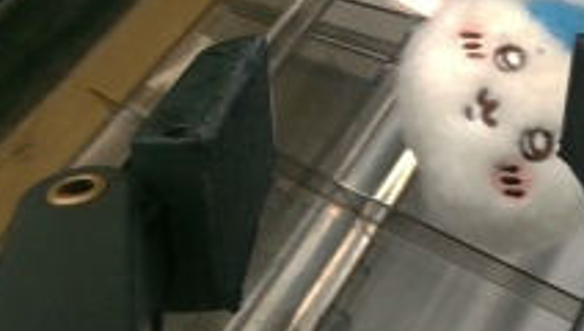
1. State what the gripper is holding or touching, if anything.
The visible dark jaw on the left isn't touching the toy, and it's unclear whether the gripper is touching anything at the right edge.
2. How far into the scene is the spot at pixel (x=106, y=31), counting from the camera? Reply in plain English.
Looks like 10.4 inches.
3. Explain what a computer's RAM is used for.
RAM temporarily stores the data and programs that the computer is currently using.
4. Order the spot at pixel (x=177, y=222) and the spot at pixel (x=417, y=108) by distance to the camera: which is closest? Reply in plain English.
Looks like the spot at pixel (x=177, y=222).
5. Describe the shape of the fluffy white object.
It is rounded, like a soft ball.
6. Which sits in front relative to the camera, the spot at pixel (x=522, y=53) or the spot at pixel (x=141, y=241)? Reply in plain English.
Should be the spot at pixel (x=141, y=241).
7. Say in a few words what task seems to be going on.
Picking up or placing a plush toy.
